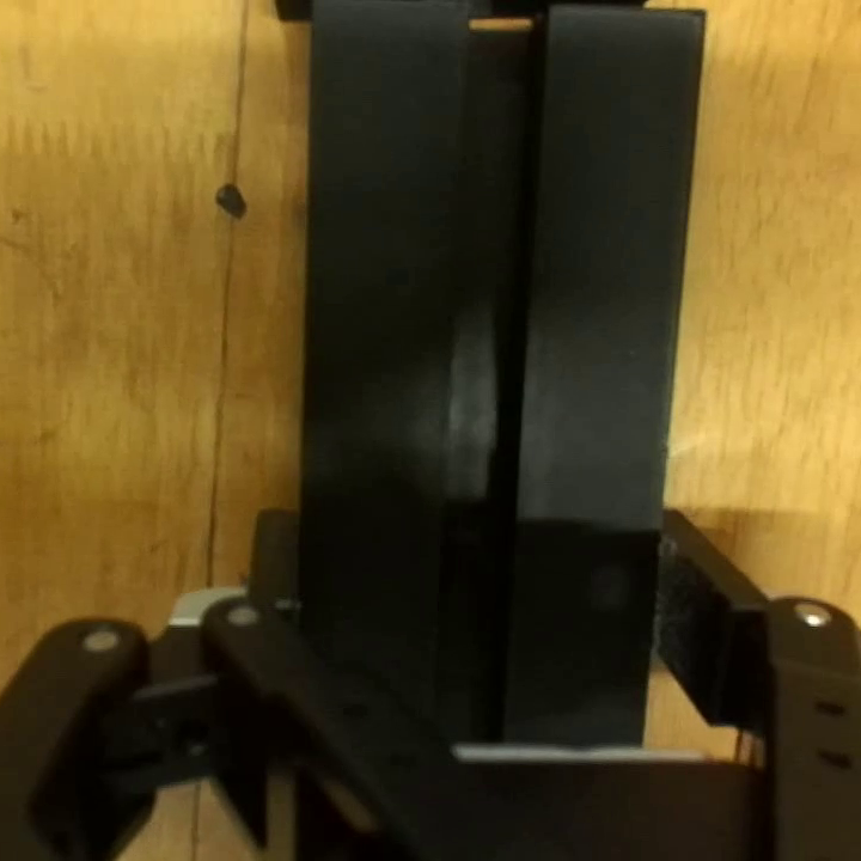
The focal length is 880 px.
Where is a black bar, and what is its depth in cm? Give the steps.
Pixel: (621, 52)
Edge pixels: (525, 370), (671, 380)
Size in the image = √((671 − 525)² + (380 − 370)²) = 146 px
True size ≈ 2.5 cm
Distance from the camera = focal length × true size / size in the image = 880 × 2.5 / 146 = 15.1 cm
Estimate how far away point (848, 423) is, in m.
0.164
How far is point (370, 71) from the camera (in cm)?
14.0
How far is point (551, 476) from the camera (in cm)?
15.1
